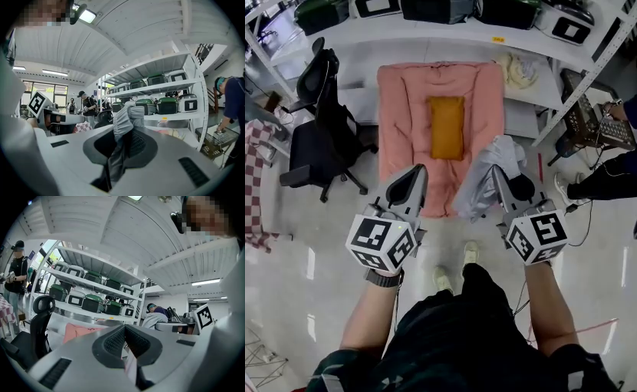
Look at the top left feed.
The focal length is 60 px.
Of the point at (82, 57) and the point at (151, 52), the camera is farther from the point at (82, 57).
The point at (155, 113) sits 81 centimeters from the camera.
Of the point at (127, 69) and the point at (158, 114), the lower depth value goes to the point at (158, 114).
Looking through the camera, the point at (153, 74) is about 81 centimeters away.
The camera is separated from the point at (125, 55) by 155 centimeters.
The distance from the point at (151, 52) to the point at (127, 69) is 108 centimeters.
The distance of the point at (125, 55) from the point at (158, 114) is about 178 centimeters.
